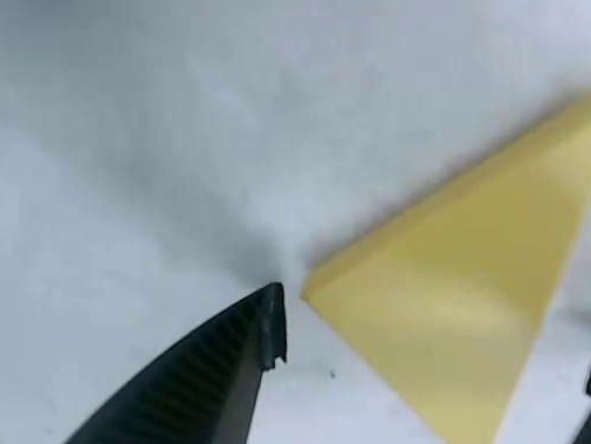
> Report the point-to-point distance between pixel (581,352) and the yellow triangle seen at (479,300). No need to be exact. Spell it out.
three centimetres
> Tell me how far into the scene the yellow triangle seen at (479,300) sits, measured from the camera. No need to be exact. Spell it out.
thirteen centimetres
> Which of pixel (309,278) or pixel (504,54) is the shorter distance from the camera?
pixel (504,54)
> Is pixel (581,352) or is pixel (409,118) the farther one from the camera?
pixel (581,352)
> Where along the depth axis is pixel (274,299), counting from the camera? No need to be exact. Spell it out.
twelve centimetres
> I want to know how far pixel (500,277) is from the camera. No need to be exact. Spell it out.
twelve centimetres
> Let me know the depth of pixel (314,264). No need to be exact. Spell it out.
thirteen centimetres
